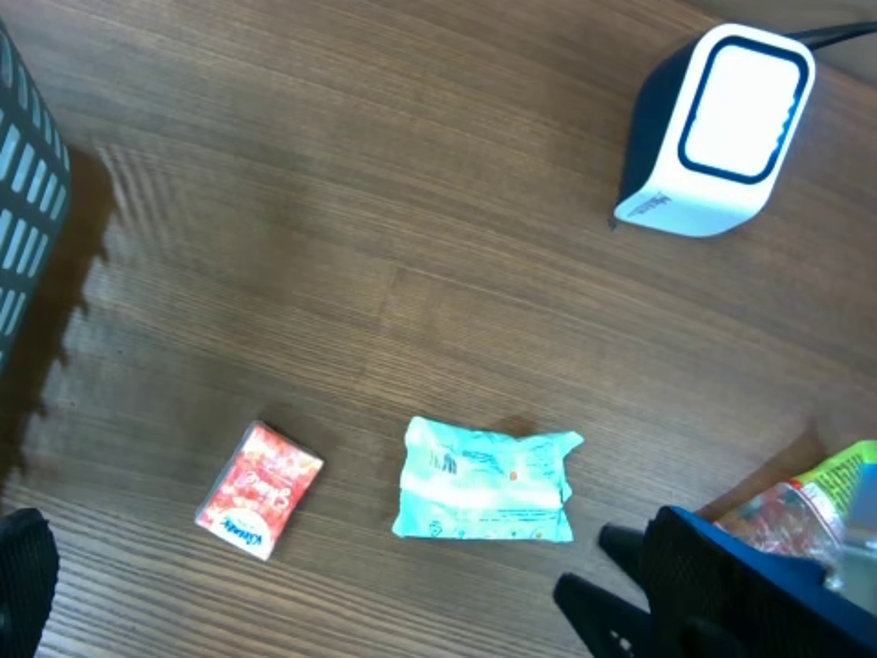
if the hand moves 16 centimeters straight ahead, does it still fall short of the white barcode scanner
yes
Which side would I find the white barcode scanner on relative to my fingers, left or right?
The white barcode scanner lies to the gripper's right.
